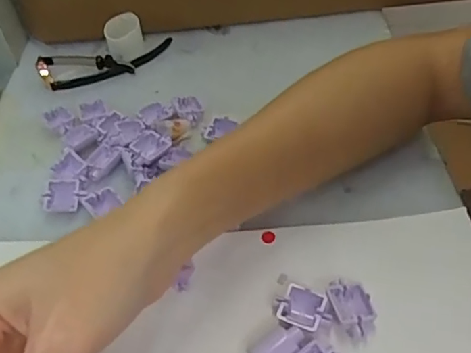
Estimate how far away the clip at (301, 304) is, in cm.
25.2
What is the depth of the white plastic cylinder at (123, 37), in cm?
41.2
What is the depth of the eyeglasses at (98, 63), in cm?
40.3
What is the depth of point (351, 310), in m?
0.245
